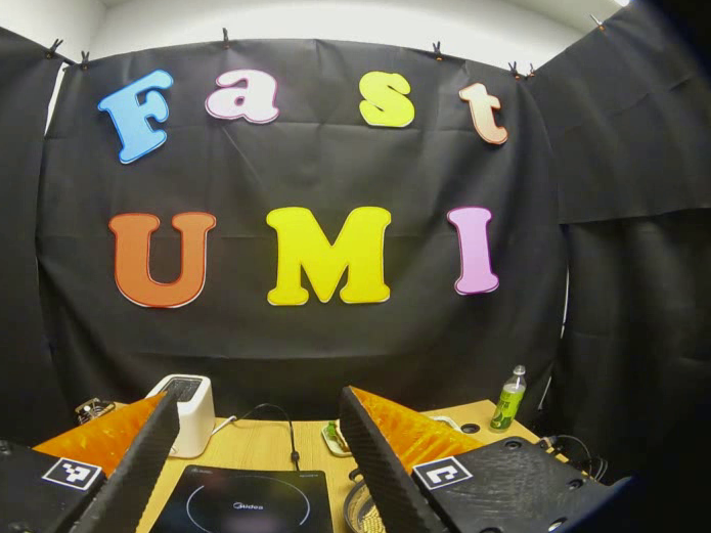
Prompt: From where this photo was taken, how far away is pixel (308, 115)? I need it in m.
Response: around 0.823 meters

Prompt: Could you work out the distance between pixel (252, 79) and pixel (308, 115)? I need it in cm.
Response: around 22.0 centimeters

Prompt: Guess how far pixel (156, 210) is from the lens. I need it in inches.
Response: around 28.5 inches

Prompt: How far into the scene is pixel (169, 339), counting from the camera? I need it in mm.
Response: around 731 millimeters

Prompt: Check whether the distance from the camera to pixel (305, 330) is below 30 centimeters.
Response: no

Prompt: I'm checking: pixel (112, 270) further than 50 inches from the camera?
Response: no

